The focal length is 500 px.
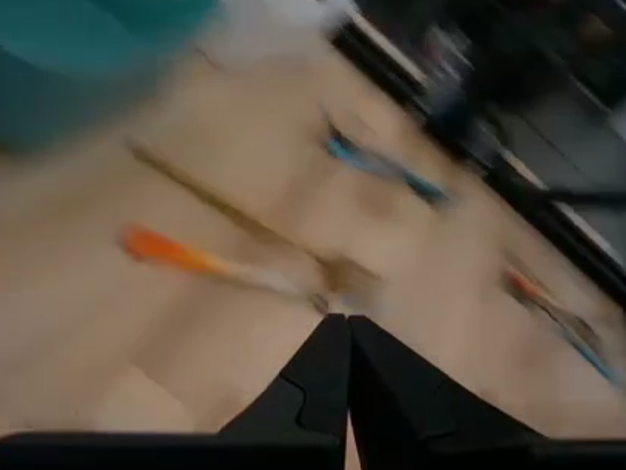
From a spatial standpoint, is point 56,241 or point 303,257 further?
point 303,257

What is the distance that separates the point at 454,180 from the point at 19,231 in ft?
1.657

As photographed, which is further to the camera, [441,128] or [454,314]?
[441,128]

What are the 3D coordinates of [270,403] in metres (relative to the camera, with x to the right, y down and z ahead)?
(-0.006, 0.022, 0.065)

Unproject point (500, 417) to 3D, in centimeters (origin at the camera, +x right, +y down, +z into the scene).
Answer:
(2.4, 2.3, 6.3)

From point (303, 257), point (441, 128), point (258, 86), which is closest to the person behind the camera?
point (303, 257)

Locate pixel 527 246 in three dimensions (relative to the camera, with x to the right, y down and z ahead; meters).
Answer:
(0.275, 0.015, 0.640)

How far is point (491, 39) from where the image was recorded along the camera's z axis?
61.6 cm

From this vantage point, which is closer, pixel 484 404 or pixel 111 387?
pixel 484 404

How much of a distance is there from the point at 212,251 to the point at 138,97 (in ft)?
0.418

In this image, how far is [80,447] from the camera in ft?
0.110

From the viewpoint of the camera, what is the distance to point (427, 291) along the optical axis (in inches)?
17.65

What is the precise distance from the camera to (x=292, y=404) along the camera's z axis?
0.065 metres

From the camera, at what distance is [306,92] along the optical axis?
1.788 feet

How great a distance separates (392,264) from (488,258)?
0.560ft

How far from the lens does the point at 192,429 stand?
0.815 ft

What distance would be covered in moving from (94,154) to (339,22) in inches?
18.88

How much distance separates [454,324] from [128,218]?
29.0 centimetres

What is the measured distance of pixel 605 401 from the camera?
0.519 metres

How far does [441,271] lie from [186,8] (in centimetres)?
32.6

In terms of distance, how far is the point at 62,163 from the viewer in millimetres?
303

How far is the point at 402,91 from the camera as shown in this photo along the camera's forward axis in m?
0.676

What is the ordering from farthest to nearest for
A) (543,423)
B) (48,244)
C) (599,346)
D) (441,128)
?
(441,128)
(599,346)
(543,423)
(48,244)
